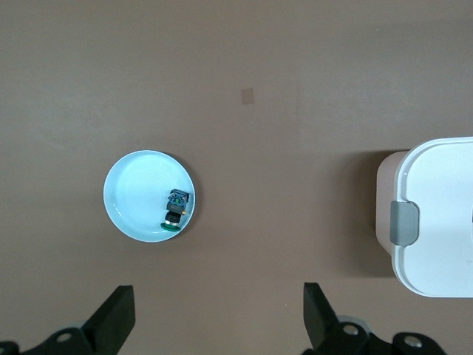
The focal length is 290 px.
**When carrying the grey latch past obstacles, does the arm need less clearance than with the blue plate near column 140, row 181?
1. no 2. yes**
2

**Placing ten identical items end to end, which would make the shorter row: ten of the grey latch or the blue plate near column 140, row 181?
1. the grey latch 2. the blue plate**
1

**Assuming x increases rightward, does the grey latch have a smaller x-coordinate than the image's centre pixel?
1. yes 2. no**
2

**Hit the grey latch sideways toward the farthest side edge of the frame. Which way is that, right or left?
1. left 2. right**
1

